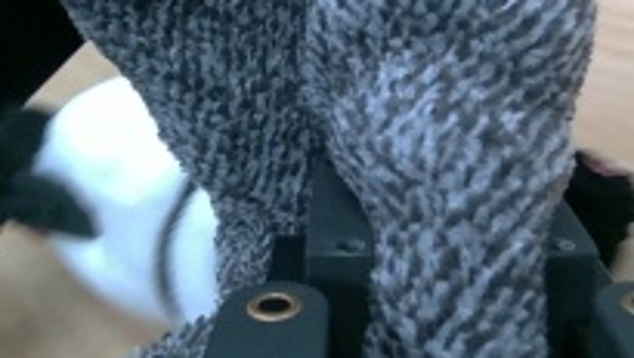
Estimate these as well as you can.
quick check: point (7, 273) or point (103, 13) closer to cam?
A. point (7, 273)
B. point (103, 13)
B

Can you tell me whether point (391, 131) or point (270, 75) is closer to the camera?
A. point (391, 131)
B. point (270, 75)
A

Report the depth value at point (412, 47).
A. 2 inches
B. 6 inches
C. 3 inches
C

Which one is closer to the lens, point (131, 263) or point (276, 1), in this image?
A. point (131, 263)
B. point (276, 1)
B

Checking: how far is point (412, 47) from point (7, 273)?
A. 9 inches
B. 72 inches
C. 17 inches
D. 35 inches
C

